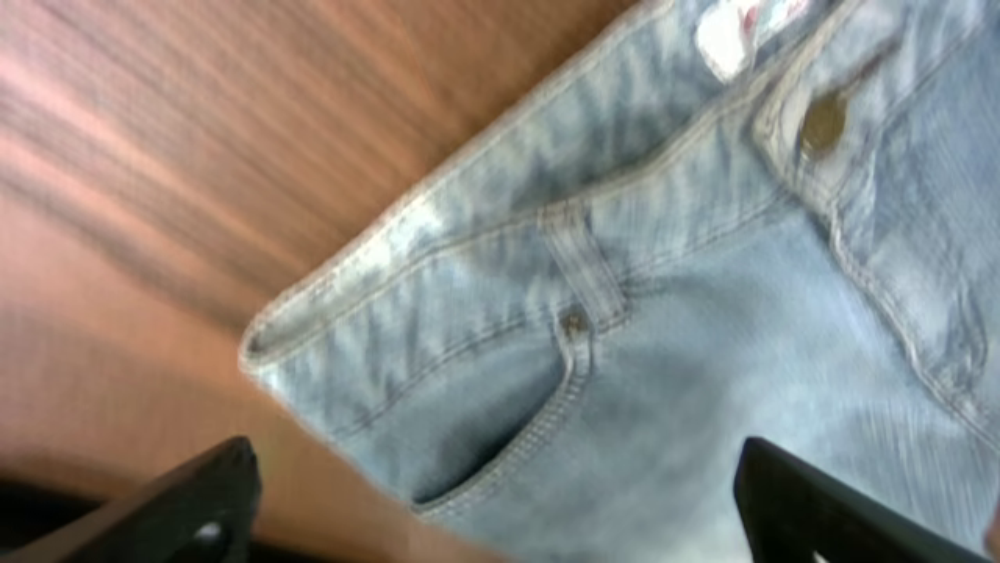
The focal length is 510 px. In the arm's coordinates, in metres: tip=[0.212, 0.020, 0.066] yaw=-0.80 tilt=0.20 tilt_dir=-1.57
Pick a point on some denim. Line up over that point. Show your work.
Denim: at (644, 290)
Spot straight below the gripper: (464, 254)
Gap right in the picture ≈ 0.061 m
Gap up in the picture ≈ -0.017 m
Picture right, in the arm's axes = (cos(yaw), sin(yaw)) = (cos(-0.80), sin(-0.80)) = (0.697, -0.717)
Picture up, in the arm's axes = (-sin(yaw), cos(yaw)) = (0.717, 0.697)
Move = gap right · picture right + gap up · picture up = 0.061 · (0.697, -0.717) + (-0.017) · (0.717, 0.697) = (0.030, -0.056) m
New position = tip + move = (0.212, 0.020) + (0.030, -0.056) = (0.242, -0.036) m
Length of the move = √(0.030² + (-0.056)²) = 0.064 m
Lined up already (within 0.02 m)? 0.064 ≥ 0.02, so no
